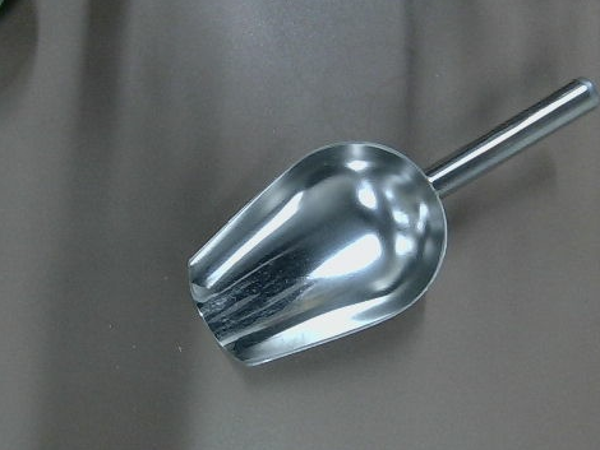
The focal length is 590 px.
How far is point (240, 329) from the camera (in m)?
0.33
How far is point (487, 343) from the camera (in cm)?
34.5
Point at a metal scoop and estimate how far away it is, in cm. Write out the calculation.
Position in the image: (335, 247)
Endpoints: (353, 143), (441, 260)
Size in the image = sqrt((441 - 353)^2 + (260 - 143)^2) = 146 px
Physical size: about 7.7 cm
Depth = focal length * physical size / size in the image = 590 * 7.7 / 146 = 31.1 cm
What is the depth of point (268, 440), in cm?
34.4
